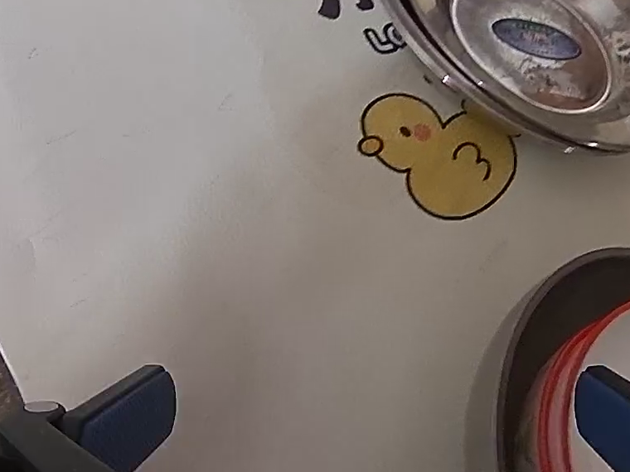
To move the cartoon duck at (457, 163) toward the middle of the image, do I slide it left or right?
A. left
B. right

A

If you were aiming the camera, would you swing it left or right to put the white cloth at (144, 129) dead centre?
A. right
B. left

B

